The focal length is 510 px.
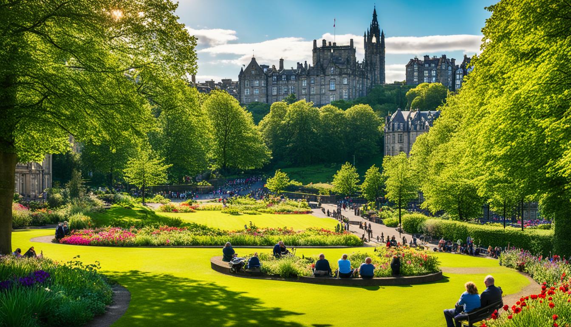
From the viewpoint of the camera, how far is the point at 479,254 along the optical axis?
110 ft

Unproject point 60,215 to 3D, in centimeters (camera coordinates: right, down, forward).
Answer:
(-1692, 392, 3816)

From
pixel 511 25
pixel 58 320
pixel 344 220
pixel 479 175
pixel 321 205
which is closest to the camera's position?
pixel 58 320

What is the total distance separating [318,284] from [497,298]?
25.3 feet

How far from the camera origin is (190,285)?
17.6 meters

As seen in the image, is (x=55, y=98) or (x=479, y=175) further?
(x=479, y=175)

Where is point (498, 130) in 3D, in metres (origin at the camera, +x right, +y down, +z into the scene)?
(9.70, -1.50, 23.05)

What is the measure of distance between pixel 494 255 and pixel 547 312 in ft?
76.4

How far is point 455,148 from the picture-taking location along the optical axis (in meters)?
38.3

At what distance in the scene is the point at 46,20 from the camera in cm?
1805

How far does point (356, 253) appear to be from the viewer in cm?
2372

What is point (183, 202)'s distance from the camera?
62281 millimetres

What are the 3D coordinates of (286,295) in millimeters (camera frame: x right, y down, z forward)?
(48, 4283, 16438)

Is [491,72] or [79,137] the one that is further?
[491,72]

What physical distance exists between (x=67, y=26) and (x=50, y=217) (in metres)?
23.3

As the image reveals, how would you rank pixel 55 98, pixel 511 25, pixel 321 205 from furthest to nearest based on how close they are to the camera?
pixel 321 205, pixel 511 25, pixel 55 98

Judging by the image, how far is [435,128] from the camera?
2194 inches

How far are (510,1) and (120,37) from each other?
19870 millimetres

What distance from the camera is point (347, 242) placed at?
1335 inches

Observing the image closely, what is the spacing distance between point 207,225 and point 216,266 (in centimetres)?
1829

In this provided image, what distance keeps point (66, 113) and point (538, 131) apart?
18688 millimetres

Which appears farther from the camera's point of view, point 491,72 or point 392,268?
point 491,72

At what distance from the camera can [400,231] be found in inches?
1842
